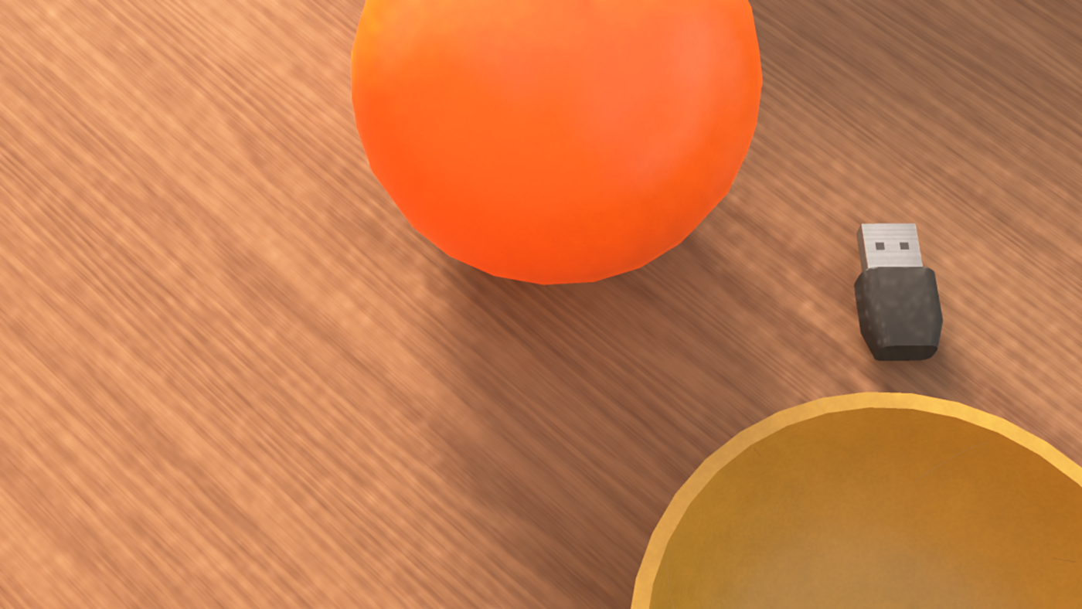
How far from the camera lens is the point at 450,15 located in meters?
0.22

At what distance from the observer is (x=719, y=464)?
230 mm

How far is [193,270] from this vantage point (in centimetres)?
27.8

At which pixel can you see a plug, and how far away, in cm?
(896,294), 26.9 cm

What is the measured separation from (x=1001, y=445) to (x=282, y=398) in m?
0.14

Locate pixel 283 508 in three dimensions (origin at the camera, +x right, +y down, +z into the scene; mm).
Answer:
(-51, 40, 256)

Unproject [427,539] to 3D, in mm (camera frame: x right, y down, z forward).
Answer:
(-22, 46, 254)

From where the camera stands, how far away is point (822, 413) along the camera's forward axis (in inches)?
9.23

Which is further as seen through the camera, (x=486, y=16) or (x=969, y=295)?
(x=969, y=295)

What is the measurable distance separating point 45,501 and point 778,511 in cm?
14.3

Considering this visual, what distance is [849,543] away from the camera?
0.823 ft

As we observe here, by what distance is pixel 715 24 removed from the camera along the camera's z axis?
23.0 cm

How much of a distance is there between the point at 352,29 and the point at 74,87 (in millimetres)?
65

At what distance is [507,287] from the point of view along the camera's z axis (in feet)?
0.91

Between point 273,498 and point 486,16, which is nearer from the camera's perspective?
point 486,16

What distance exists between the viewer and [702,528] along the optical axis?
0.24m

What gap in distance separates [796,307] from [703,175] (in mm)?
56

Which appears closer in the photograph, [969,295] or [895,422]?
[895,422]
